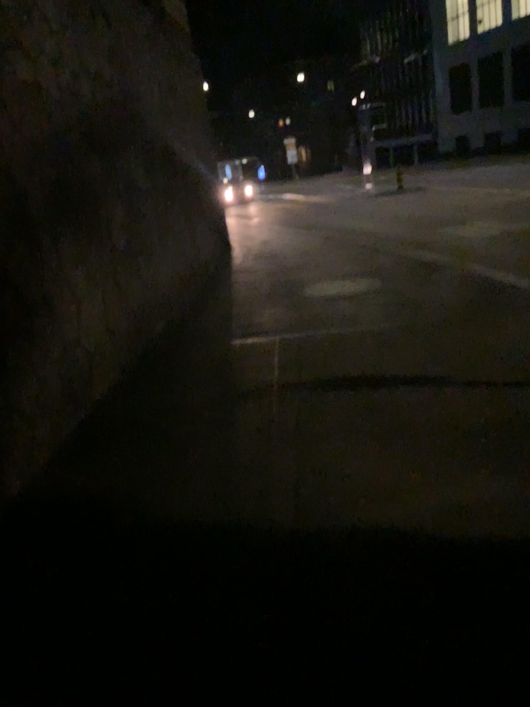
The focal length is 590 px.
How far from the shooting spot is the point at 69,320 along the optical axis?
4.09m

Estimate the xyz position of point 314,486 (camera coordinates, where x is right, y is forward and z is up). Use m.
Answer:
(0.24, 2.83, -0.67)

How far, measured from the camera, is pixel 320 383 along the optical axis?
13.7 ft

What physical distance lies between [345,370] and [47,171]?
2.51 m

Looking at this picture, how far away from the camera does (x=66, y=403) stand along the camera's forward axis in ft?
12.6

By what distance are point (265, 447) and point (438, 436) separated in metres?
0.94

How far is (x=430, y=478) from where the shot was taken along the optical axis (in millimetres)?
2789

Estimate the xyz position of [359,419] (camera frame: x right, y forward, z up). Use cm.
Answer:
(56, 351, -44)

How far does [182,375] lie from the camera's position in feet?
14.9

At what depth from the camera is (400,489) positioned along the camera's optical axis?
2725mm

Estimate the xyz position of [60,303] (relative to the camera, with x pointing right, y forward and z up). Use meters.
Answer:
(-1.36, 3.96, 0.28)

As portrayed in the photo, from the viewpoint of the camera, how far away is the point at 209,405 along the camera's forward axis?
3.94 m

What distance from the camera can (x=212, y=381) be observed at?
438cm

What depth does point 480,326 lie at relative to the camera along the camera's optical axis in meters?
4.71
